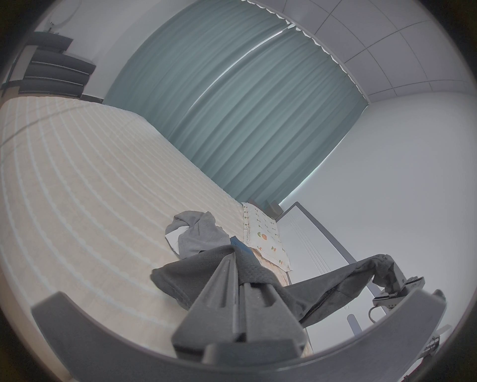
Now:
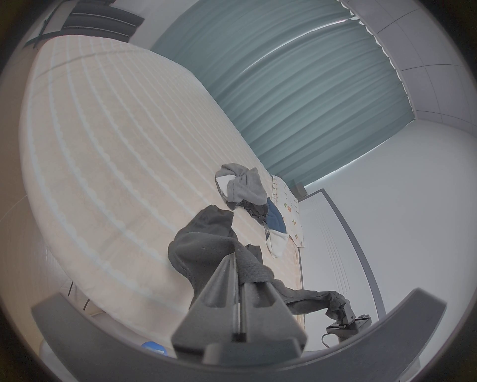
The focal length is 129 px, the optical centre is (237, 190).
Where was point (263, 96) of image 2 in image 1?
[216, 126]
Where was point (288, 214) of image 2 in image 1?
[264, 242]
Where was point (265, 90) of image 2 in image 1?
[217, 120]
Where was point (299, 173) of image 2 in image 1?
[270, 192]
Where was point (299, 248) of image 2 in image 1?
[287, 272]
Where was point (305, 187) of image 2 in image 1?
[280, 204]
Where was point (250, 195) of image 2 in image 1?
[205, 246]
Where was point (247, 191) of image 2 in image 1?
[201, 243]
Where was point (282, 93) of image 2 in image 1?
[234, 119]
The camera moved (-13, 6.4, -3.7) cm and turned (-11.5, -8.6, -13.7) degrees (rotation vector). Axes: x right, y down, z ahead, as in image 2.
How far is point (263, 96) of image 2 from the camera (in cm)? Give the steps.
Match in image 1: (216, 126)
Lens distortion: too large to triangulate
Estimated depth ≈ 131.0 cm
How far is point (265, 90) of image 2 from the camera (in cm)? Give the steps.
Match in image 1: (217, 120)
Lens distortion: too large to triangulate
Estimated depth ≈ 127.0 cm
